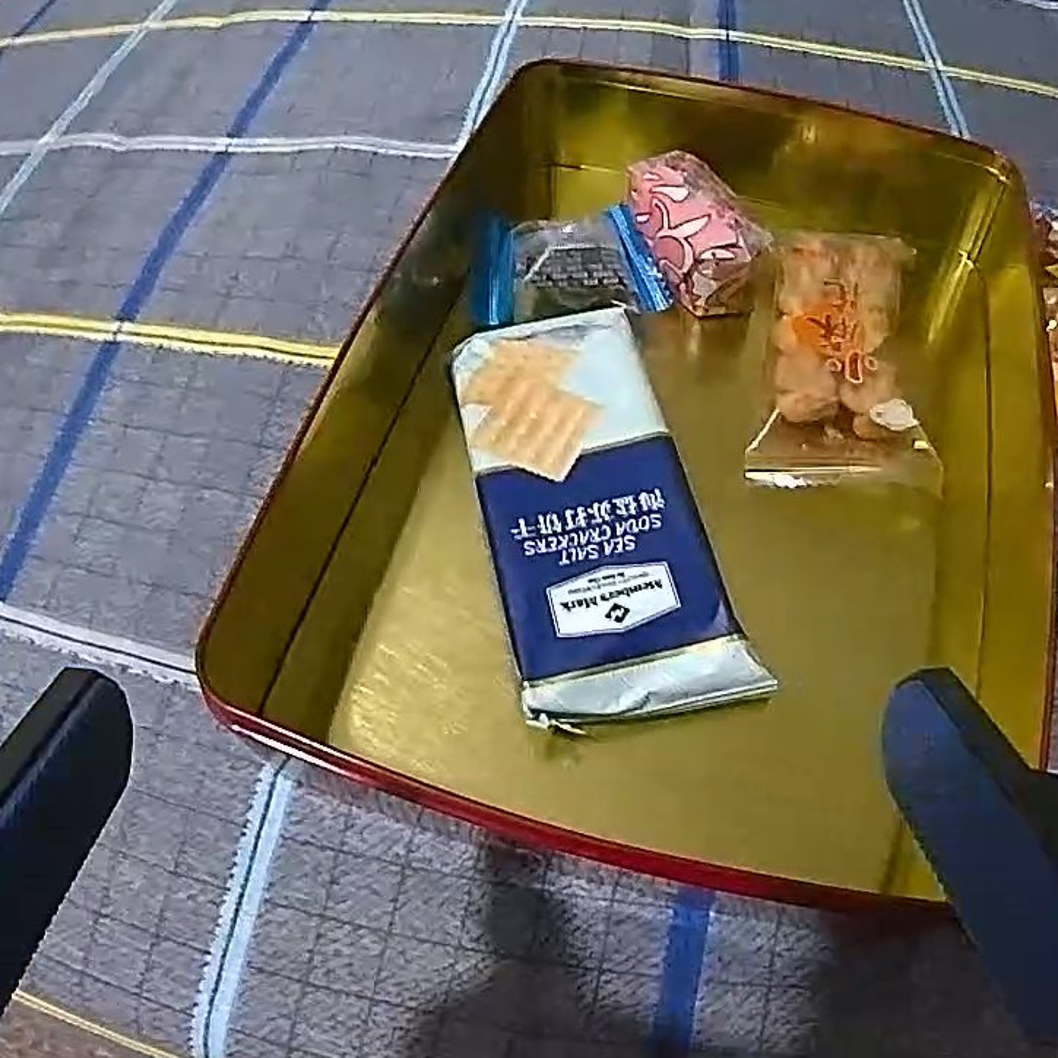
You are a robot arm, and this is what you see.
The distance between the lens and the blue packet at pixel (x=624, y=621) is 206 millimeters.
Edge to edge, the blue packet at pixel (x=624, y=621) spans 53 millimeters.
